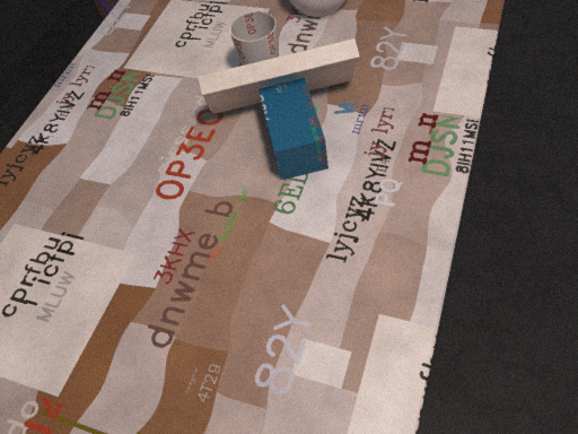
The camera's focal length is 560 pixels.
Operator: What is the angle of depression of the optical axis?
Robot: 55 degrees
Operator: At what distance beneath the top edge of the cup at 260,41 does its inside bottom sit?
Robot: 0.056m
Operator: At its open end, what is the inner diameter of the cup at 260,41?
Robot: 0.049m
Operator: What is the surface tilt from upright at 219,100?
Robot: 31 degrees
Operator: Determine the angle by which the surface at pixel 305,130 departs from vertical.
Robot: 90 degrees
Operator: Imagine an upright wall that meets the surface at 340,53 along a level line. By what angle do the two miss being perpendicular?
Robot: 32 degrees
